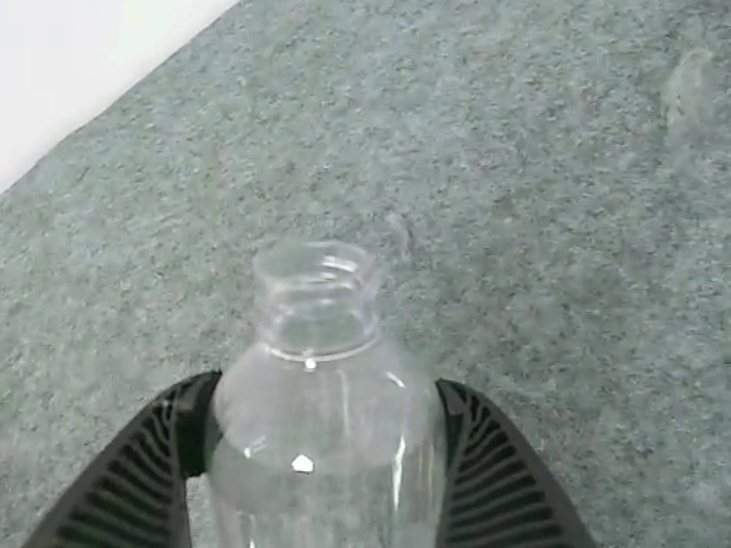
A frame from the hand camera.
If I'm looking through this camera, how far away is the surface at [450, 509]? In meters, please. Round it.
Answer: 0.10 m.
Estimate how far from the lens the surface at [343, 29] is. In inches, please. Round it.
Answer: 17 in.
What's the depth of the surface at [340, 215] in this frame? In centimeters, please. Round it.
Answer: 35 cm.
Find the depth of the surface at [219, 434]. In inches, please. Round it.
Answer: 5 in.
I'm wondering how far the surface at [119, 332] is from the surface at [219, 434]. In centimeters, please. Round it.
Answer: 25 cm.
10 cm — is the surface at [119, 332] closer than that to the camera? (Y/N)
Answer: N.
